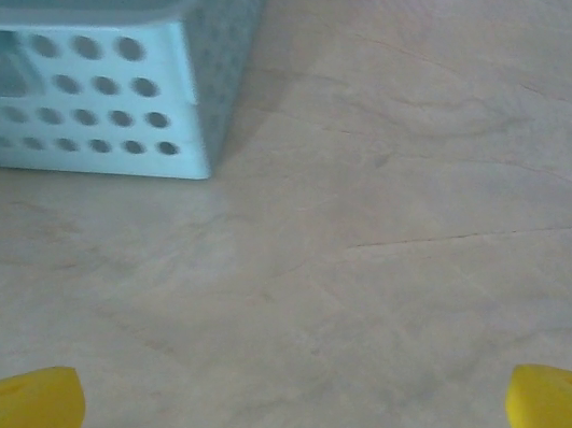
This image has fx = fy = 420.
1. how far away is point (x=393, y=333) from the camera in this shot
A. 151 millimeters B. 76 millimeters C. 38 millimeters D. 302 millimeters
A.
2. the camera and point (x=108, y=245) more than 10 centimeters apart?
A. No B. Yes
B.
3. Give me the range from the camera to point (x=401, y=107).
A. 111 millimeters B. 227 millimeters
B.
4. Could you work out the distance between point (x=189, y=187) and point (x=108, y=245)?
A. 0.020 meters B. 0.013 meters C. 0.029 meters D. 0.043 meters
D.
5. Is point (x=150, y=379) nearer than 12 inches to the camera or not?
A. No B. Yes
B.
